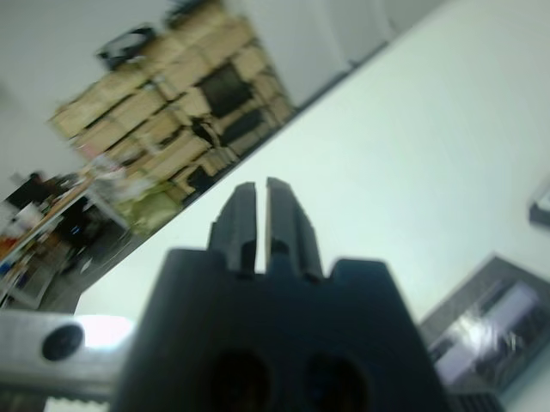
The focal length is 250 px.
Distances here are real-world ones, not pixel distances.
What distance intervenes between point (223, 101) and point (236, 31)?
0.750 meters

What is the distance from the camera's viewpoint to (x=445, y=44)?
0.524 meters

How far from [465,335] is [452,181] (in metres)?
0.176

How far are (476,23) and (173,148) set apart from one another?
232.6 centimetres

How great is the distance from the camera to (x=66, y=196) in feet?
9.091

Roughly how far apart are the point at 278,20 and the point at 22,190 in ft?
11.237

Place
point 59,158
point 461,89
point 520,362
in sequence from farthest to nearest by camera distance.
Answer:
point 59,158, point 461,89, point 520,362

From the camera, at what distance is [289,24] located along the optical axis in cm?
234.7

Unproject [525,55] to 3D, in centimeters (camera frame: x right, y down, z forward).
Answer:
(39.4, -22.6, 35.5)

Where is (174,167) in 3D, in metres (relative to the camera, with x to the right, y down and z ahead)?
(-0.850, -0.391, 2.510)

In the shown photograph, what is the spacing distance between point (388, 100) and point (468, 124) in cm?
18.9

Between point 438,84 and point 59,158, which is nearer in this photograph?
point 438,84

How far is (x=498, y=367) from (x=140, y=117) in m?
2.864

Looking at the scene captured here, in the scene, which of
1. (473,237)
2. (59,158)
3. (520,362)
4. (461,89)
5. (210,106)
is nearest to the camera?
(520,362)

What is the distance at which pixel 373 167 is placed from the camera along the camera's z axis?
36.5 cm

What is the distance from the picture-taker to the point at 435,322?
0.176 metres

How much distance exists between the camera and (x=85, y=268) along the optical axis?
9.538ft

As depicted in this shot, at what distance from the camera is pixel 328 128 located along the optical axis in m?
0.539

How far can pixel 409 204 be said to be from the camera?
0.940 ft

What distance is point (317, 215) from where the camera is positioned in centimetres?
36.3

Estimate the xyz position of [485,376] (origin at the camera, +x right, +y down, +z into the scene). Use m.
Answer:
(0.131, 0.099, 0.142)

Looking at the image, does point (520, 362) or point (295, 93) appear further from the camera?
point (295, 93)

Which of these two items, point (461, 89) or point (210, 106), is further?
point (210, 106)
